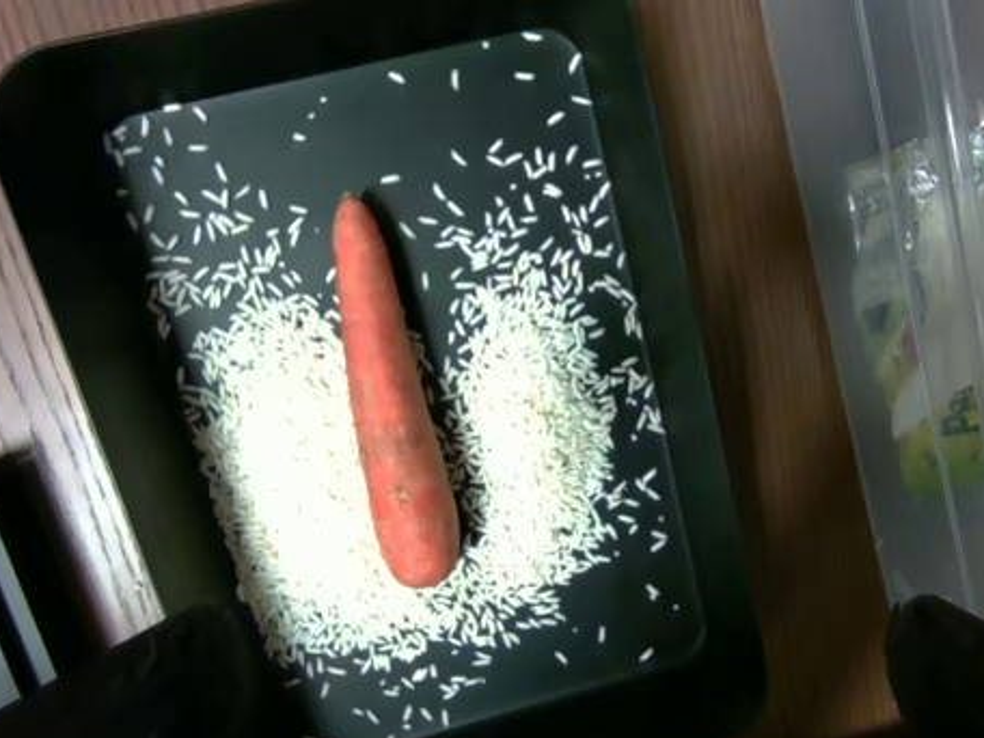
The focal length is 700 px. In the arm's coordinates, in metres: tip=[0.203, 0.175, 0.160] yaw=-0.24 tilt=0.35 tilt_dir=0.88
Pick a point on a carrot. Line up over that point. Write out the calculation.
Carrot: pixel (398, 445)
Going straight down, the gripper lands at: (483, 416)
Error right in the picture ≈ -0.031 m
Error up in the picture ≈ -0.005 m
Picture right, in the arm's axes = (cos(yaw), sin(yaw)) = (cos(-0.24), sin(-0.24)) = (0.971, -0.238)
Picture up, in the arm's axes = (-sin(yaw), cos(yaw)) = (0.238, 0.971)
Move = error right * picture right + error up * picture up = -0.031 * (0.971, -0.238) + (-0.005) * (0.238, 0.971) = (-0.031, 0.003) m
Goal = tip + move = (0.203, 0.175) + (-0.031, 0.003) = (0.172, 0.178) m
Length of the move = sqrt((-0.031)^2 + 0.003^2) = 0.031 m
Already lined up (within 0.02 m)? 0.031 >= 0.02, so no
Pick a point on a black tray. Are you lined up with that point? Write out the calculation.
Black tray: pixel (609, 719)
Going straight down, the gripper lands at: (483, 416)
Error right in the picture ≈ 0.048 m
Error up in the picture ≈ -0.121 m
Picture right, in the arm's axes = (cos(yaw), sin(yaw)) = (cos(-0.24), sin(-0.24)) = (0.971, -0.238)
Picture up, in the arm's axes = (-sin(yaw), cos(yaw)) = (0.238, 0.971)
Move = error right * picture right + error up * picture up = 0.048 * (0.971, -0.238) + (-0.121) * (0.238, 0.971) = (0.018, -0.129) m
Goal = tip + move = (0.203, 0.175) + (0.018, -0.129) = (0.221, 0.046) m
Length of the move = sqrt(0.018^2 + (-0.129)^2) = 0.130 m
Lined up (within 0.02 m)? 0.130 >= 0.02, so no
